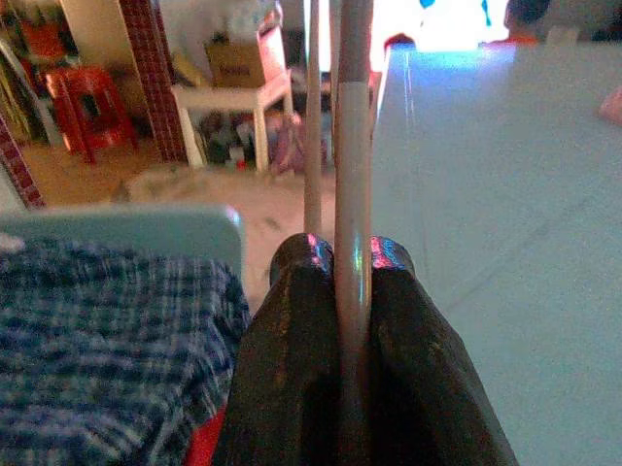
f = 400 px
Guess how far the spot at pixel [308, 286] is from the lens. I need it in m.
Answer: 0.069m.
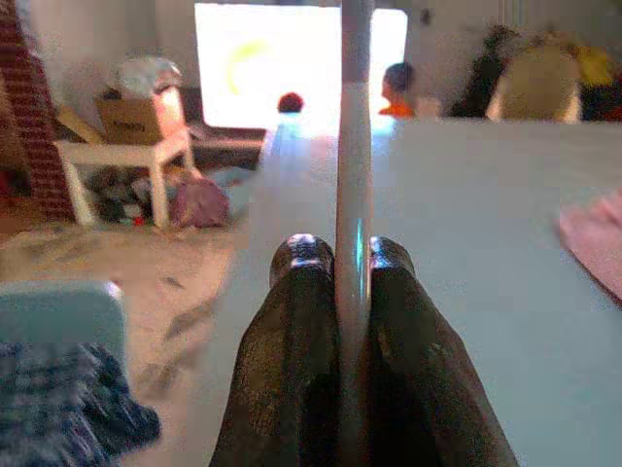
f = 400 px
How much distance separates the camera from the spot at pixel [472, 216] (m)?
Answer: 0.355m.
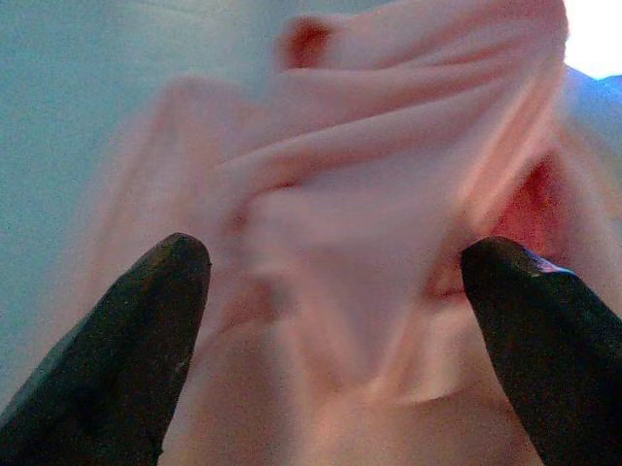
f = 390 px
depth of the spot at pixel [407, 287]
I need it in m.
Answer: 0.087m.
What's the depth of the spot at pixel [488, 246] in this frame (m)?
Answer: 0.089m.
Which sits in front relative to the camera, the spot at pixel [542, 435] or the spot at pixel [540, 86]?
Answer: The spot at pixel [542, 435].
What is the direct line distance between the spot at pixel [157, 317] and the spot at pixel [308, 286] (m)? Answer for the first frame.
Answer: 0.267m.
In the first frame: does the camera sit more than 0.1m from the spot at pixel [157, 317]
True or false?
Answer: True.
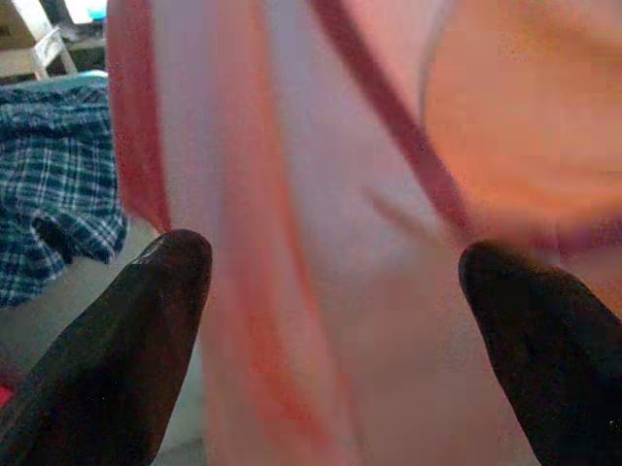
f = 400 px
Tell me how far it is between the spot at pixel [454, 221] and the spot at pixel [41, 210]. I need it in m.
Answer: 0.289m.
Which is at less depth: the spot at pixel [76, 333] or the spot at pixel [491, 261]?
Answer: The spot at pixel [76, 333].
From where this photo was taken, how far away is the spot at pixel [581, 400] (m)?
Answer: 0.060m.
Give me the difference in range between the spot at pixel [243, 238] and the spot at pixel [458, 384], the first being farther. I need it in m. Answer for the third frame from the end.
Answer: 0.250m.
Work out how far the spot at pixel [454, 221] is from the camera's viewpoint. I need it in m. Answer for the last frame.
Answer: 0.142m.
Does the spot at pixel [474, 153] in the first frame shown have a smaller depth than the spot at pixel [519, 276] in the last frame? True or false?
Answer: False.
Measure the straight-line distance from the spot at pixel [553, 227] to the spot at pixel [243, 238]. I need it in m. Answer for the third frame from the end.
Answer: 0.261m.
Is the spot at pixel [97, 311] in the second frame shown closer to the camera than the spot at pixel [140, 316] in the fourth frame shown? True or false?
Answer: False.
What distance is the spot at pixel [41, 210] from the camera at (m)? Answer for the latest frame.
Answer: 0.286m.
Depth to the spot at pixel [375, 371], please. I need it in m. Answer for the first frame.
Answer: 0.064m.
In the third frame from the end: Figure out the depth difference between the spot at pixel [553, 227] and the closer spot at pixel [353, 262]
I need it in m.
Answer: 0.262m.
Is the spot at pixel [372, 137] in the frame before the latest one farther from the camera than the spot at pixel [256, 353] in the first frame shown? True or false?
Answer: True.
